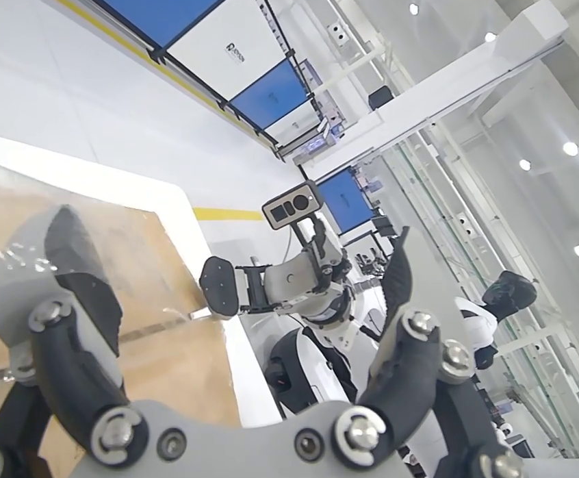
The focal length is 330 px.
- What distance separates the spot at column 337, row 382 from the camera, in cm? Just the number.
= 193.6
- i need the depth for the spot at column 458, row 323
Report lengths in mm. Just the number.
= 94
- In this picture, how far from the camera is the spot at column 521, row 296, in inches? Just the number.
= 72.7
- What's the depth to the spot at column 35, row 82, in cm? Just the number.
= 127.4
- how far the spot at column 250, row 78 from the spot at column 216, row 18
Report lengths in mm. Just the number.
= 1098
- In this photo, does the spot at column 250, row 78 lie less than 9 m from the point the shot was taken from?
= Yep
